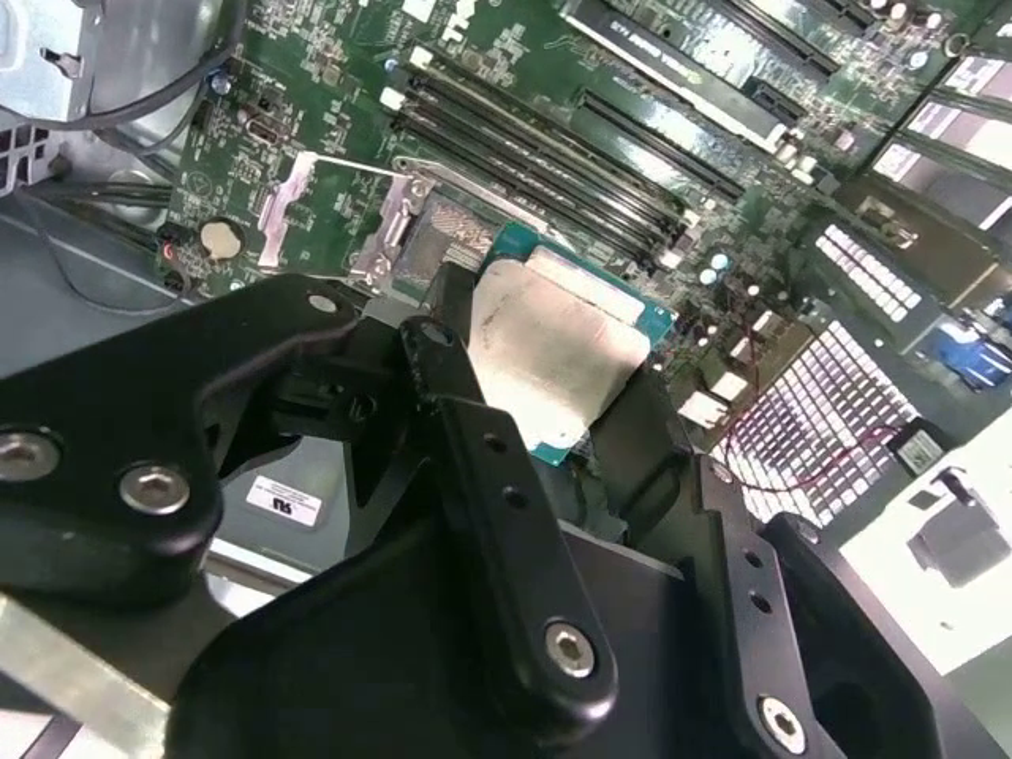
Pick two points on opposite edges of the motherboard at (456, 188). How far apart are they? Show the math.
Physical size ≈ 30.1 cm
Edge pixels: (177, 188), (837, 188)
Size in pixels = 837 − 177 = 660 px
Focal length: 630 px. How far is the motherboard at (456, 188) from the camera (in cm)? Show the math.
Depth = focal length × physical size ÷ size in pixels = 630 × 30.1 ÷ 660 = 28.7 cm
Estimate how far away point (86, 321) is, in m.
0.291
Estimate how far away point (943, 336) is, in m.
0.215
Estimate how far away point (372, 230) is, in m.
0.321
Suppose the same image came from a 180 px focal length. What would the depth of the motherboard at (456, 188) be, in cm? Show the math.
Depth = focal length × physical size ÷ size in pixels = 180 × 30.1 ÷ 660 = 8.2 cm
